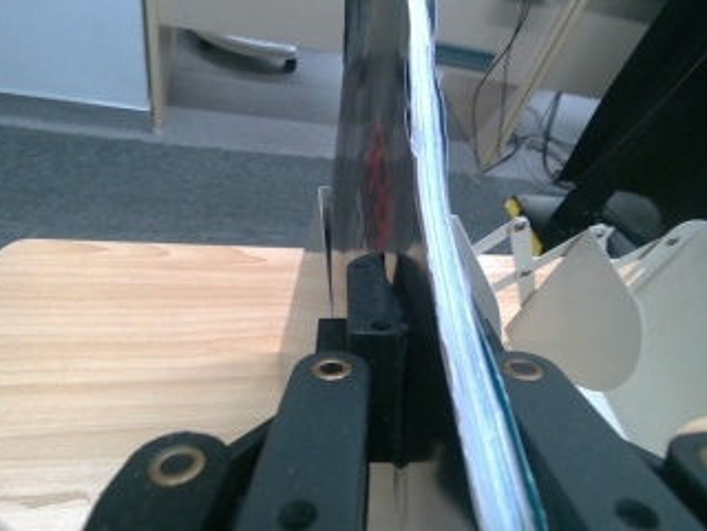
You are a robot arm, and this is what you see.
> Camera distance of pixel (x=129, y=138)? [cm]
around 144.4 cm
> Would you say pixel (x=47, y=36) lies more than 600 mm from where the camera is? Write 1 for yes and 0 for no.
1
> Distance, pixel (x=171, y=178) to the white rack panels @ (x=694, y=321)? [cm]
around 131.7 cm
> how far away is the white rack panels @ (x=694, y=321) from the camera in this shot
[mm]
around 364 mm
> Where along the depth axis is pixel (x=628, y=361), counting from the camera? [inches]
around 12.2 in
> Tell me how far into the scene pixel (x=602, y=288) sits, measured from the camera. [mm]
around 331 mm
